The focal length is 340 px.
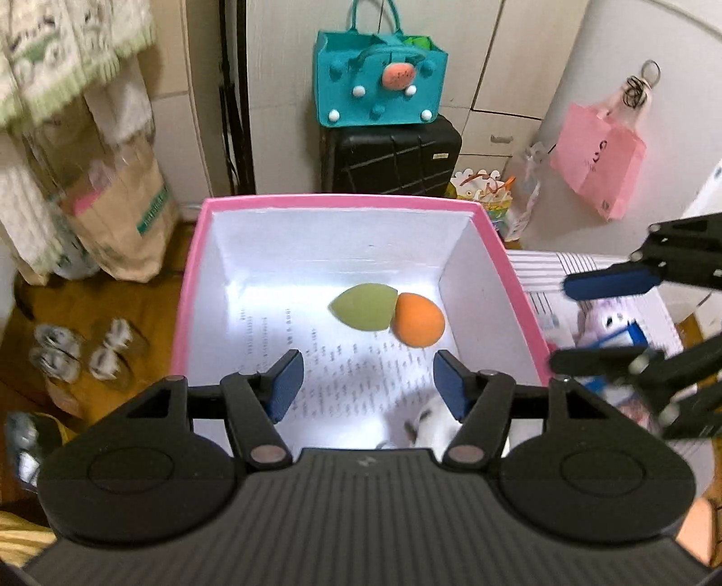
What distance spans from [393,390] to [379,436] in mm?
39

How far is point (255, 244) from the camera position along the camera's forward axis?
24.3 centimetres

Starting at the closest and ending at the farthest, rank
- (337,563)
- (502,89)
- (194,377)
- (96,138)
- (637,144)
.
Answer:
1. (337,563)
2. (194,377)
3. (637,144)
4. (96,138)
5. (502,89)

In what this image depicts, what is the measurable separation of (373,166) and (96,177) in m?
0.74

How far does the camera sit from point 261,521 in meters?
0.04

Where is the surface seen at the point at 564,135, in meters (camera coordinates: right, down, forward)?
(0.630, -0.448, 0.852)

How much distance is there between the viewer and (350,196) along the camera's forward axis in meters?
0.22

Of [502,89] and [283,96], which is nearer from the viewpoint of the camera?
[283,96]

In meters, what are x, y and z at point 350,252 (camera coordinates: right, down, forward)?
(-0.011, -0.020, 0.264)

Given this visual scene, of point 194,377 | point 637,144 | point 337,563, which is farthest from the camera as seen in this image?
point 637,144

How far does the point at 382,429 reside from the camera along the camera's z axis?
0.765ft

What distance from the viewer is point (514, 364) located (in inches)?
7.82

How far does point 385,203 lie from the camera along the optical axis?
229mm

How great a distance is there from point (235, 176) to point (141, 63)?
59.3 cm

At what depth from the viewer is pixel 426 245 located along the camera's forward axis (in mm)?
266

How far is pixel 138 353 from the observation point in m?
0.84

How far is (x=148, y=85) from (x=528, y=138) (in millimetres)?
1293

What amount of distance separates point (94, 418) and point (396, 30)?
136.6cm

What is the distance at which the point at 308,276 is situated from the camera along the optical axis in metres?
0.28

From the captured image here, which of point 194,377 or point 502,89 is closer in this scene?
point 194,377

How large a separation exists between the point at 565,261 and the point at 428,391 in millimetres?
264

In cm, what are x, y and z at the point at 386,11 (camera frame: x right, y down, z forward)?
(5.5, -65.4, 63.1)

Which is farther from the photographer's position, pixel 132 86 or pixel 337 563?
pixel 132 86
